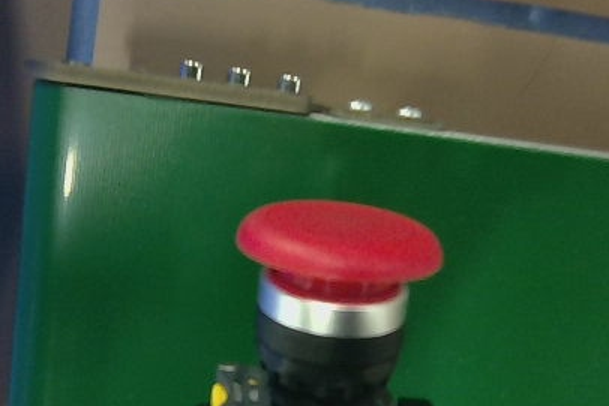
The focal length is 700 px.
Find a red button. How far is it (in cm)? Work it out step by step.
Location: (336, 249)
Opposite edges: (242, 250), (441, 250)
Size in the image = 441 - 242 = 199 px
True size ≈ 3.7 cm
Depth = focal length × true size / size in the image = 700 × 3.7 / 199 = 13.0 cm
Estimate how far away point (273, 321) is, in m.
0.13
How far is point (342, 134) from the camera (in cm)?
19.4
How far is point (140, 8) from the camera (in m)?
0.26
